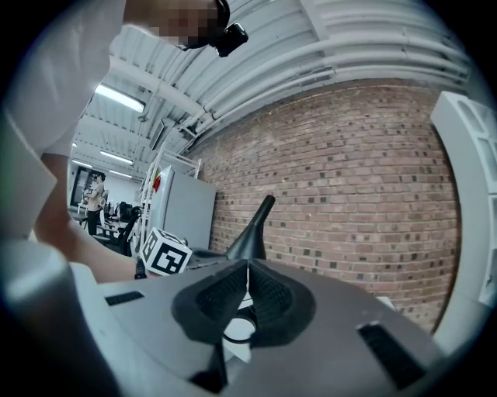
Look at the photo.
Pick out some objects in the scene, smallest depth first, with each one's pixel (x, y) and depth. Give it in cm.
- white fiducial marker cube: [162, 253]; 16.2 cm
- black funnel: [249, 244]; 34.4 cm
- gray refrigerator: [182, 205]; 94.9 cm

